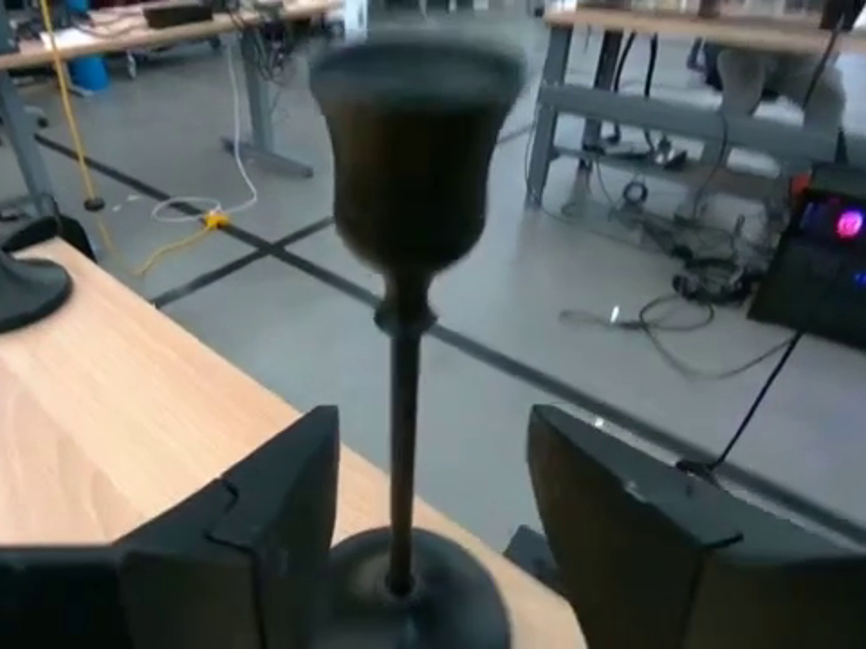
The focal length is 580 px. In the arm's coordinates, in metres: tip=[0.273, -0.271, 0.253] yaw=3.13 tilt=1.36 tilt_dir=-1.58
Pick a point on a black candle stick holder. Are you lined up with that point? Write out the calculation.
Black candle stick holder: at (410, 237)
Spot straight below the gripper: (428, 426)
Offset right in the picture ≈ -0.004 m
Offset up in the picture ≈ -0.004 m
Picture right, in the arm's axes = (cos(yaw), sin(yaw)) = (cos(3.13), sin(3.13)) = (-1.000, 0.012)
Picture up, in the arm's axes = (-sin(yaw), cos(yaw)) = (-0.012, -1.000)
Move = offset right × picture right + offset up × picture up = -0.004 × (-1.000, 0.012) + (-0.004) × (-0.012, -1.000) = (0.004, 0.004) m
New position = tip + move = (0.273, -0.271) + (0.004, 0.004) = (0.277, -0.267) m
Distance to move = √(0.004² + 0.004²) = 0.006 m
Lined up (within 0.02 m)? 0.006 < 0.02, so yes
